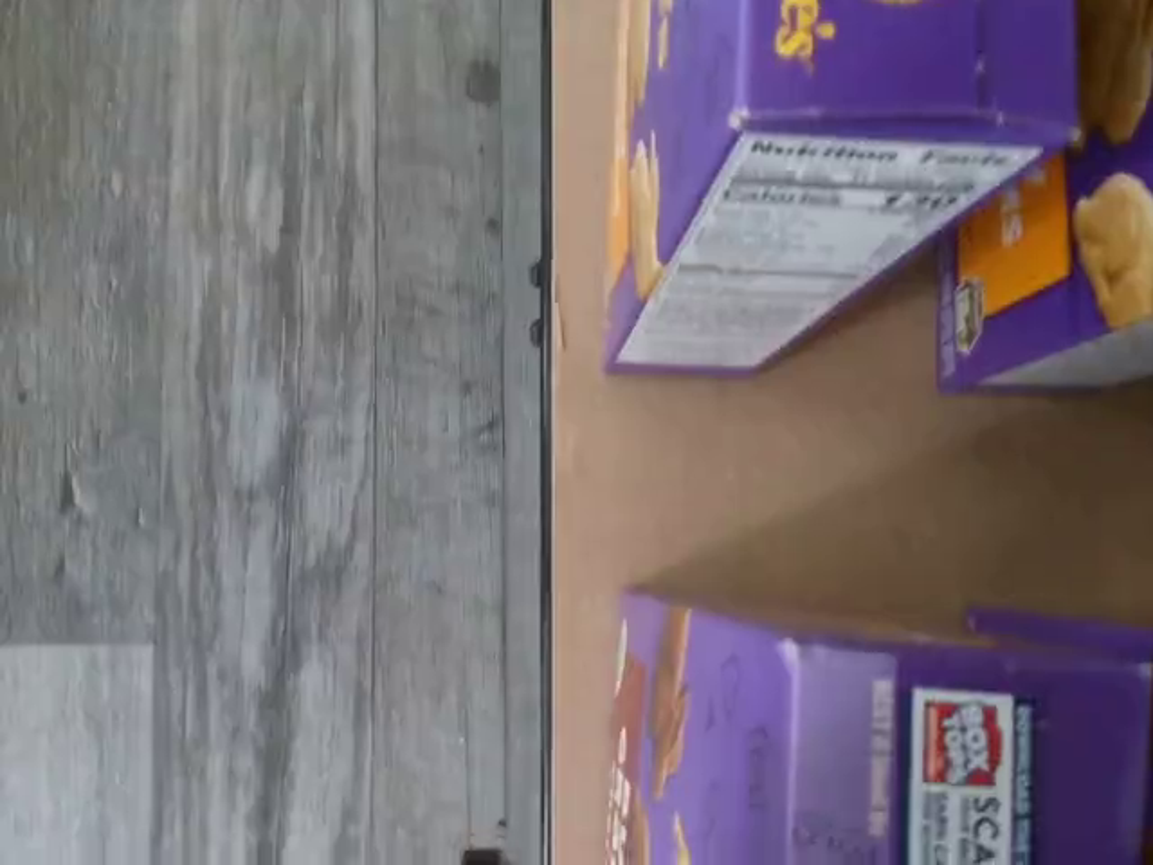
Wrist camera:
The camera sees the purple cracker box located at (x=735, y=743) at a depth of 15.8 cm.
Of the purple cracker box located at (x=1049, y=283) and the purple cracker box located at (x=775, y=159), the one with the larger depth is the purple cracker box located at (x=1049, y=283).
